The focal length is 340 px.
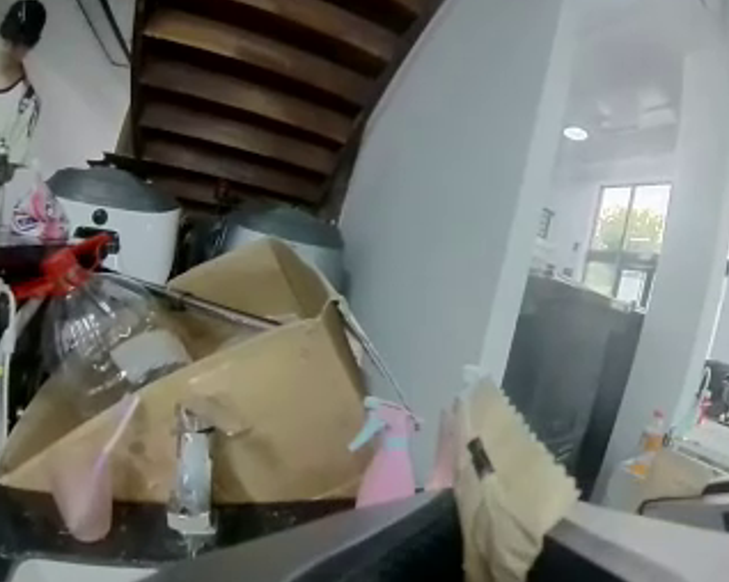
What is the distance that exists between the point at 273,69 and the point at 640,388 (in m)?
2.255

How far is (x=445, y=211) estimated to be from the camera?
116.3 cm

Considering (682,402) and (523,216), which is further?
(682,402)

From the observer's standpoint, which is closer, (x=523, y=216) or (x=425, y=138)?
(x=523, y=216)

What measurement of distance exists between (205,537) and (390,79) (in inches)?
77.87

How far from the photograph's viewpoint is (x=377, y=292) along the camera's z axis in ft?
5.358

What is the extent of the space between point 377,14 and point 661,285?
70.93 inches

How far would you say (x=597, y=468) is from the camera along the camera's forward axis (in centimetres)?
119.9

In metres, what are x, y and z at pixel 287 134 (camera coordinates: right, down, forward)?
(-0.493, -0.944, 2.114)

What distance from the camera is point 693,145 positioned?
101.7cm

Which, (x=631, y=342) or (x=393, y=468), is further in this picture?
(x=631, y=342)

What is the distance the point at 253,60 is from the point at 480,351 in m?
1.701

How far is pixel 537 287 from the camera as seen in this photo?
3.318ft

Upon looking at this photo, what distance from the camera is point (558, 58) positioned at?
31.47 inches

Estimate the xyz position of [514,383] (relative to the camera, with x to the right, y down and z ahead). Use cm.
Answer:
(47.9, 30.5, 102.5)

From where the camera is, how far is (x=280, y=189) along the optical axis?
2357mm

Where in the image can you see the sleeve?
(494, 512)

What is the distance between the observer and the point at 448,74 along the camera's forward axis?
1407 millimetres
